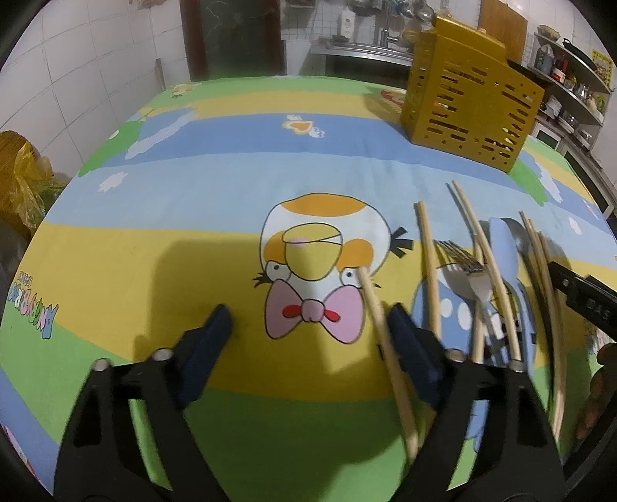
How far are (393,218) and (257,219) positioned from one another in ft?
0.309

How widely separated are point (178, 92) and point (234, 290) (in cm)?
46.6

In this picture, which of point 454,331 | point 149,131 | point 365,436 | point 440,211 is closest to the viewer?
point 365,436

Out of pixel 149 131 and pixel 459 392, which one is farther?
pixel 149 131

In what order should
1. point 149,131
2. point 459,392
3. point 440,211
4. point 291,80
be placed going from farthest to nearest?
point 291,80, point 149,131, point 440,211, point 459,392

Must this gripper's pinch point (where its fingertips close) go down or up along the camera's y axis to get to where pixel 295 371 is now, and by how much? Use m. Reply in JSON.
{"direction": "down", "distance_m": 0.025}

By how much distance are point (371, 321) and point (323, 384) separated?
4.1cm

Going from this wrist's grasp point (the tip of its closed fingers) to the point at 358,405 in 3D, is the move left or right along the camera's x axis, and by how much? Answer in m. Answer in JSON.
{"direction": "right", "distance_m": 0.023}

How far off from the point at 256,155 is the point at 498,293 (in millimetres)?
223

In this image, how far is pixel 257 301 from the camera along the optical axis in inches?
4.86

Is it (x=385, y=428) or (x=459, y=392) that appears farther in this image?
(x=385, y=428)

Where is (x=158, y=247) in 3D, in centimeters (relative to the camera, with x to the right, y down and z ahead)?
(-10.4, 0.1, 14.3)

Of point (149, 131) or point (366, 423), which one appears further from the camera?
point (149, 131)

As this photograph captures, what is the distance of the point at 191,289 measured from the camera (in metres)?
0.126

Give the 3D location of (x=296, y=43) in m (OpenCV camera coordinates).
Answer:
(-0.072, -1.178, 1.020)

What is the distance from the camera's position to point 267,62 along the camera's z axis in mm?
1139

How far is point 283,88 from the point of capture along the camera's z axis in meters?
0.326

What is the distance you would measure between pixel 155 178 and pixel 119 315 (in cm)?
13.5

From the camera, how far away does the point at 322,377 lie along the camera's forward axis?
10.1 centimetres

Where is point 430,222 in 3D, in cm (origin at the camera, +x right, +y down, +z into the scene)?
(8.9, -1.7, 15.9)

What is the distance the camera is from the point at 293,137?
221 millimetres

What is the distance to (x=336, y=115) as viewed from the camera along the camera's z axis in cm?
25.7

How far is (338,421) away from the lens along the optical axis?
0.088 metres

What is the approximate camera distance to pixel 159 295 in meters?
0.122

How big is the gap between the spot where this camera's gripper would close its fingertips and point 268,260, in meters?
0.036

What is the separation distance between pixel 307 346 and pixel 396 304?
0.156ft

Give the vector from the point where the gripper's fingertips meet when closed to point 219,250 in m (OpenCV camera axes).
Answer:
(-0.056, -0.032, 0.011)
